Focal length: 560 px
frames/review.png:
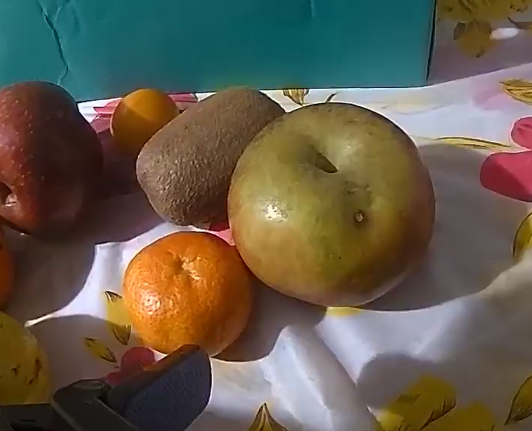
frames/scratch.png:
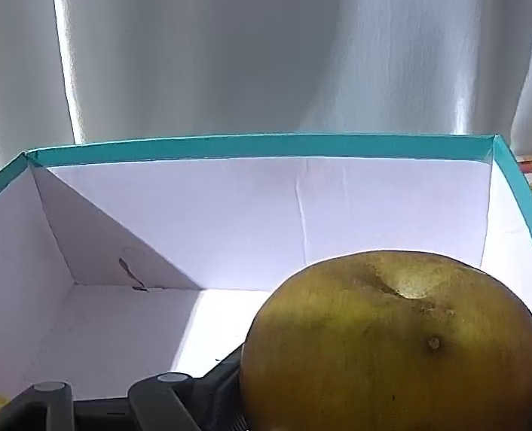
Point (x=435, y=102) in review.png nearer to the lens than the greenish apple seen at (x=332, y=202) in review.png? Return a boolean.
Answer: False
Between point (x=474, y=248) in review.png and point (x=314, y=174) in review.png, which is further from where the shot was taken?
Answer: Point (x=474, y=248) in review.png is the farther one.
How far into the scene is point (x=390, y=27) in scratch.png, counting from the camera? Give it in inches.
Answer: The depth is 14.7 inches.
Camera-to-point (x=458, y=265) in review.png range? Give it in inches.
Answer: Roughly 8.0 inches from the viewpoint.
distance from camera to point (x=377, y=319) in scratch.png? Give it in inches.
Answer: About 3.8 inches from the camera.
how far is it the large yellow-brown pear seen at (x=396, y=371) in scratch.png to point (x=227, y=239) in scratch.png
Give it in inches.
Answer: About 9.7 inches.
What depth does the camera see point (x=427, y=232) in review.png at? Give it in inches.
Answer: Depth: 6.9 inches.
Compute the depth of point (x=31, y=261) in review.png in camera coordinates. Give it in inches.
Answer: The camera is 9.3 inches from point (x=31, y=261) in review.png.
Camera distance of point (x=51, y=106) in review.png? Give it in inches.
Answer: Roughly 8.2 inches.
